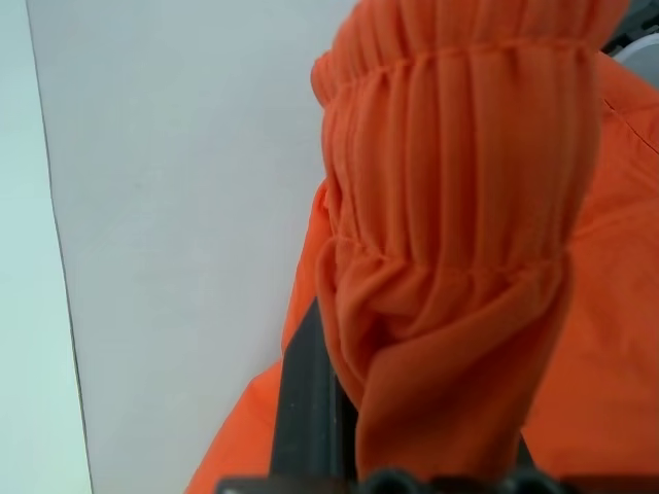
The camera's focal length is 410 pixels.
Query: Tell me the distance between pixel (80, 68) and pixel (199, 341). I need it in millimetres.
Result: About 306mm apart.
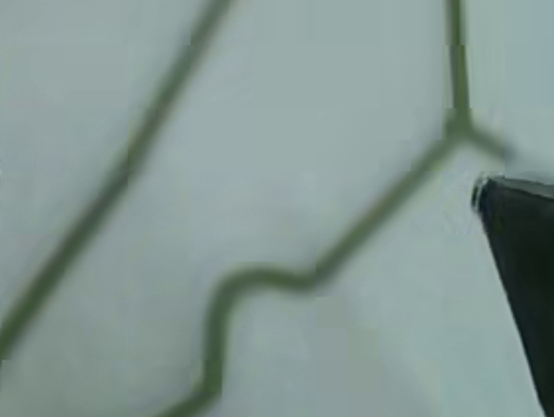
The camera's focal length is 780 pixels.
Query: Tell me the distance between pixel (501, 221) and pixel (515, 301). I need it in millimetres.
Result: About 10mm apart.
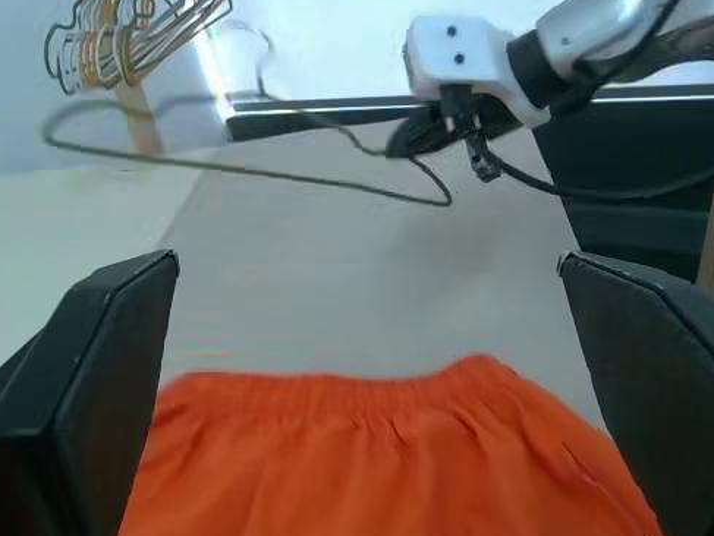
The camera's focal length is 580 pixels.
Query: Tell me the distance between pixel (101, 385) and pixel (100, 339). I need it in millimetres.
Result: About 6mm apart.
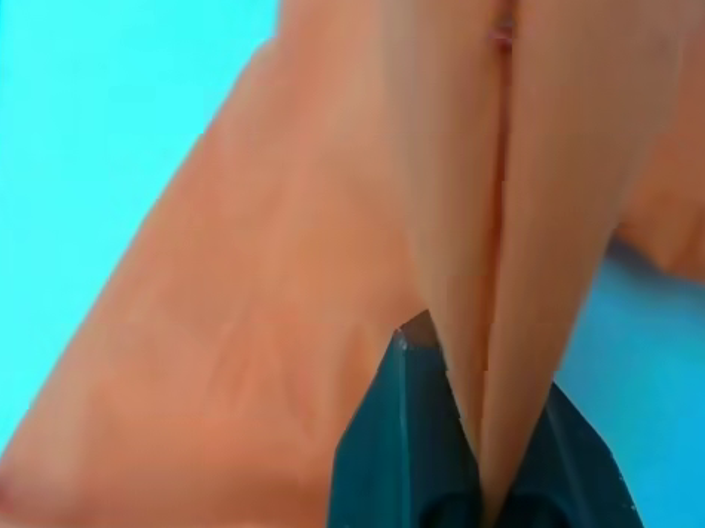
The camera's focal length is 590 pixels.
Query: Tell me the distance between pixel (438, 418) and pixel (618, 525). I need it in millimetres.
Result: About 22mm apart.
